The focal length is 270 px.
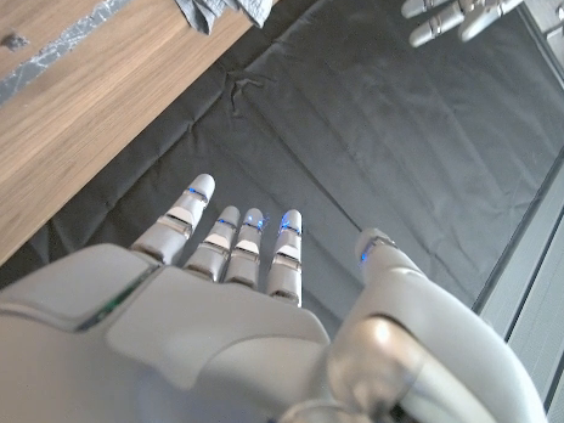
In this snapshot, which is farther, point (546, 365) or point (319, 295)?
point (546, 365)

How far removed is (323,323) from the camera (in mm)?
540

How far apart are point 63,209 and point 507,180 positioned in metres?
0.99

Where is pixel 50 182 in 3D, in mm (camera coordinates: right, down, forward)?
(-288, -33, 316)

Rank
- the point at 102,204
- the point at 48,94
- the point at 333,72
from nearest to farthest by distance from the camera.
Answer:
the point at 48,94
the point at 102,204
the point at 333,72

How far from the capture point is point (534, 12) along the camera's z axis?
0.84 m

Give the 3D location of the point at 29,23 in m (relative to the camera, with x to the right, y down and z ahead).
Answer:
(-0.158, -0.109, 0.161)

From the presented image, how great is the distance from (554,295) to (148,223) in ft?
3.44

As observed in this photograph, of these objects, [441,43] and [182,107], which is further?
[441,43]

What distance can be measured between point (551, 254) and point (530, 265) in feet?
0.31

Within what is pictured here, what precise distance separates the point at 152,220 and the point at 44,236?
0.15 meters

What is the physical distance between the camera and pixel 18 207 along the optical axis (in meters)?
0.30

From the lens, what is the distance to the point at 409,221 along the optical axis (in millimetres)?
628

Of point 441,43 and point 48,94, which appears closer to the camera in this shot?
point 48,94

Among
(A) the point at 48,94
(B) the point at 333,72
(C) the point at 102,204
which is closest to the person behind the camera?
(A) the point at 48,94

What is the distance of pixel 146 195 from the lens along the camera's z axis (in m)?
0.44

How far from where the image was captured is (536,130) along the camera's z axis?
805 millimetres

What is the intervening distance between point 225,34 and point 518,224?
0.83 m

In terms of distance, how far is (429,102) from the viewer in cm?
67.8

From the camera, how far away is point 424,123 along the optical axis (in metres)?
0.67

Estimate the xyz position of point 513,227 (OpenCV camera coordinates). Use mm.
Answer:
(600, 41, 744)

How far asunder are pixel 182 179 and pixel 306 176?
24.0 centimetres

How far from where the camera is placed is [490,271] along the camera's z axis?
0.70 meters
